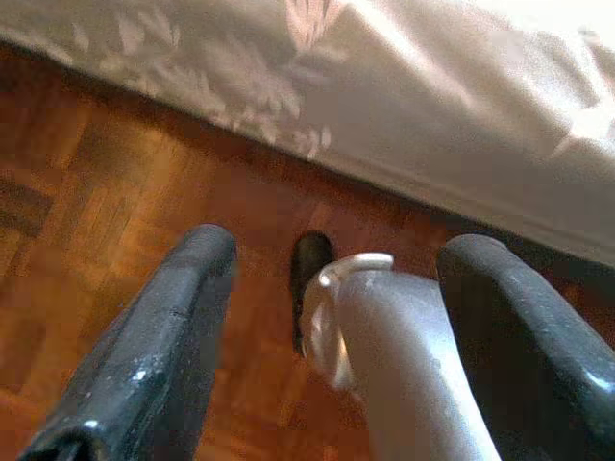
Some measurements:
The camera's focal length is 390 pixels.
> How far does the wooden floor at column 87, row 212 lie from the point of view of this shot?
The wooden floor at column 87, row 212 sits about 65.1 cm away.
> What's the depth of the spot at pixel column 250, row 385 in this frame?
66.9 cm.
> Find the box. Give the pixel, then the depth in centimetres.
This photo doesn't show any box.
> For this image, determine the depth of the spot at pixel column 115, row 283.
It's about 65.7 cm away.
